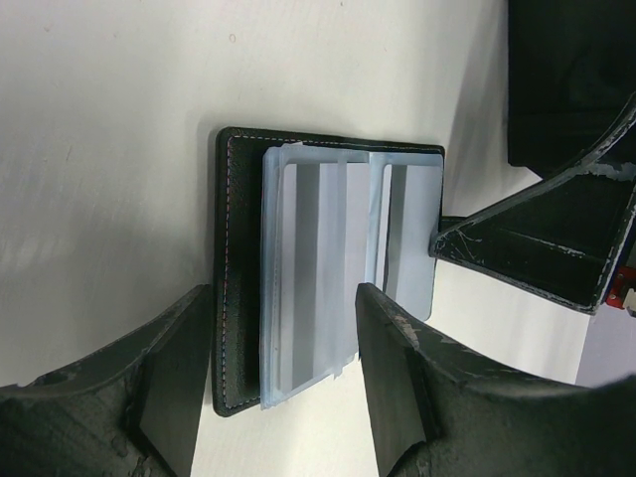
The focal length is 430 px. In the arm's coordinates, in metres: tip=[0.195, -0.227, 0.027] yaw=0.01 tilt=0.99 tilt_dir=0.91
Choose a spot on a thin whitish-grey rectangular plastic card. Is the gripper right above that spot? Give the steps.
Thin whitish-grey rectangular plastic card: at (352, 201)
Spot straight below the gripper: (267, 288)
Error right in the picture ≈ 0.048 m
Error up in the picture ≈ 0.029 m
Picture right, in the arm's axes = (cos(yaw), sin(yaw)) = (cos(0.01), sin(0.01)) = (1.000, 0.010)
Picture up, in the arm's axes = (-sin(yaw), cos(yaw)) = (-0.010, 1.000)
Move = error right × picture right + error up × picture up = 0.048 × (1.000, 0.010) + 0.029 × (-0.010, 1.000) = (0.048, 0.029) m
Goal = tip + move = (0.195, -0.227) + (0.048, 0.029) = (0.243, -0.198) m
Length of the move = √(0.048² + 0.029²) = 0.056 m
Lined up (within 0.02 m)? 0.056 ≥ 0.02, so no
